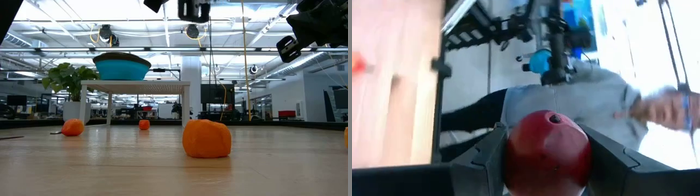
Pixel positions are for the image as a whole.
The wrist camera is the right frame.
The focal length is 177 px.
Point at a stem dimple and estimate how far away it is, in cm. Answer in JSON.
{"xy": [554, 117], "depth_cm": 8.3}
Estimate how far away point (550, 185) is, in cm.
7.1
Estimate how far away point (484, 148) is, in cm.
7.3
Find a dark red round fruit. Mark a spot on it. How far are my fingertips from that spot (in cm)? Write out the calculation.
Where the fingertips would meet: pixel (543, 130), depth ≈ 11.0 cm
Dark red round fruit: pixel (547, 149), depth ≈ 7.3 cm
Ahead = object depth - fingertip depth = 7.3 - 11.0 = -3.7 cm
Right of the fingertips ≈ -0.2 cm
Down from the fingertips ≈ 0.2 cm
Total distance = √(ahead² + right² + down²) = √((-3.7)² + (-0.2)² + 0.2²) = 3.7 cm
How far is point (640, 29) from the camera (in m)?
2.43
